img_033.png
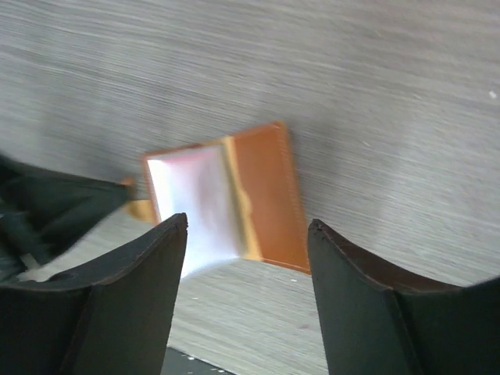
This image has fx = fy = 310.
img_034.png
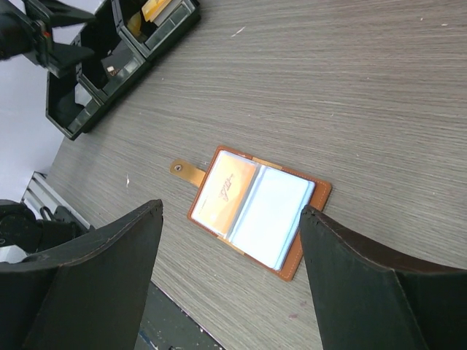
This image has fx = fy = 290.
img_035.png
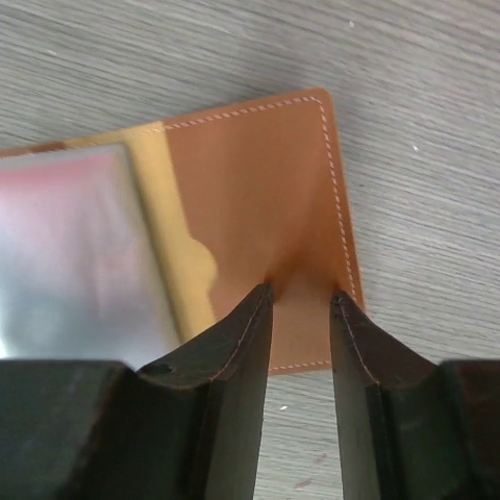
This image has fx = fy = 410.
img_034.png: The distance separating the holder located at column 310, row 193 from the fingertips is 14.9 centimetres.
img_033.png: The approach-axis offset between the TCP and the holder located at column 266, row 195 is 7.5 centimetres.
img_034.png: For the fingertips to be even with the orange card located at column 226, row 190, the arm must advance 12.1 centimetres.
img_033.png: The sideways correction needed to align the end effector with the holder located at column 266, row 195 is 1.5 centimetres right.
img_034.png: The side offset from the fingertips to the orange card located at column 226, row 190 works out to 0.7 centimetres left.
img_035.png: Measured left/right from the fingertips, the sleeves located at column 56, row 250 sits 9.0 centimetres left.
